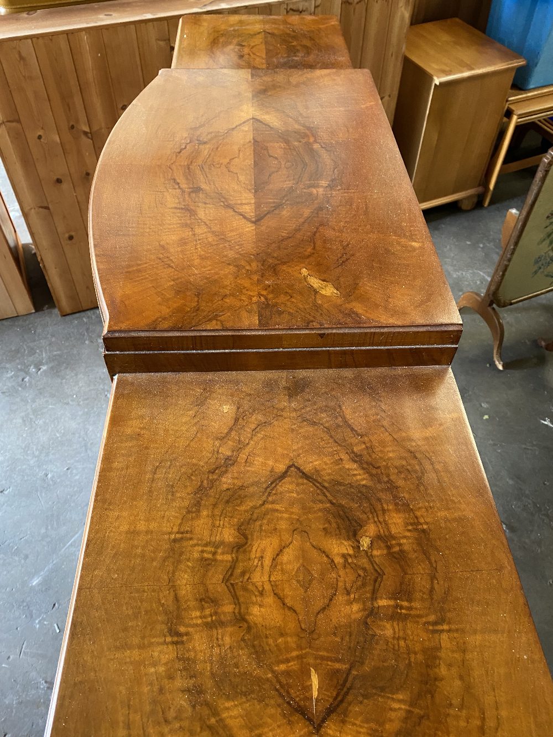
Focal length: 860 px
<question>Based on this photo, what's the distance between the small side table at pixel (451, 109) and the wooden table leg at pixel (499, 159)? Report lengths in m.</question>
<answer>0.30 m</answer>
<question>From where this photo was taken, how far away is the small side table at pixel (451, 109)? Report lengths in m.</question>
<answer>2.50 m</answer>
